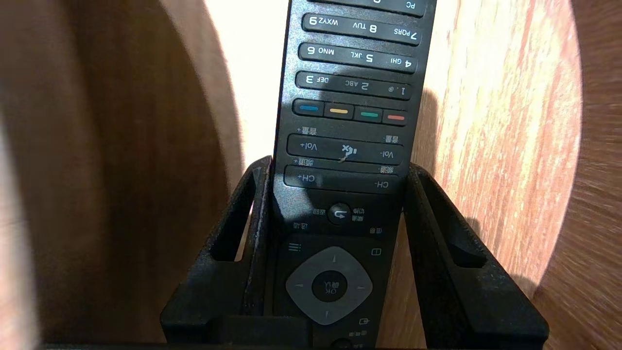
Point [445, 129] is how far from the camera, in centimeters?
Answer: 14.3 cm.
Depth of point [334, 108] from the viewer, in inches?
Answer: 3.7 in.
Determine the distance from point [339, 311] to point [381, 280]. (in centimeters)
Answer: 1.7 cm.
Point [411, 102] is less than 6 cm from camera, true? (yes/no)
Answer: No.
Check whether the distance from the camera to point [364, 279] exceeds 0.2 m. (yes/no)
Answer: No.
